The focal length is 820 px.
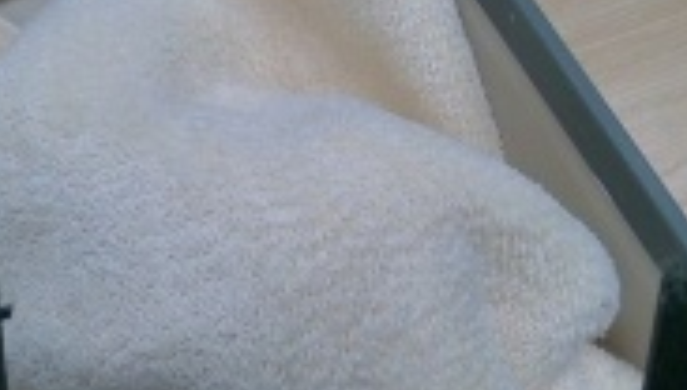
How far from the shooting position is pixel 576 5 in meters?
0.314

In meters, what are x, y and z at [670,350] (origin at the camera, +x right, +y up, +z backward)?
(0.036, -0.018, -0.095)

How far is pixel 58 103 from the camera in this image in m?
0.143

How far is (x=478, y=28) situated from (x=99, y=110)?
0.099 metres

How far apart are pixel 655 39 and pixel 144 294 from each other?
242mm

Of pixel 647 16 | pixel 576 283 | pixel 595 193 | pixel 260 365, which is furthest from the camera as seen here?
pixel 647 16

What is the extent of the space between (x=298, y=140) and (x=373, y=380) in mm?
44

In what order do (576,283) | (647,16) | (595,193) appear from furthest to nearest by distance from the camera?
(647,16), (595,193), (576,283)

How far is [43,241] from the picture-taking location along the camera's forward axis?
0.134m

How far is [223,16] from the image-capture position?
19.8 centimetres

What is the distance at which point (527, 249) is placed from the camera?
0.153 metres

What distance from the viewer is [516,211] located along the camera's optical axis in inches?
6.03

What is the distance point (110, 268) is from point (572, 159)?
4.29 inches

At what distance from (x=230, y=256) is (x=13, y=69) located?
60 mm

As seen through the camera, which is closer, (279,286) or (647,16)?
(279,286)

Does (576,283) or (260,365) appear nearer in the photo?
(260,365)

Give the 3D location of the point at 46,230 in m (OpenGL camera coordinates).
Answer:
(-0.051, -0.006, -0.134)

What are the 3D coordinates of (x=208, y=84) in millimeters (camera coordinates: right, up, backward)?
(-29, 23, -172)

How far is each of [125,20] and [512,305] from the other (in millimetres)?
97

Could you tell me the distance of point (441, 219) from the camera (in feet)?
0.470

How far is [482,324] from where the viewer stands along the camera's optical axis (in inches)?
5.60

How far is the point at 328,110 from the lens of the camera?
6.17 inches

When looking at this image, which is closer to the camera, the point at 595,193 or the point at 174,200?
the point at 174,200
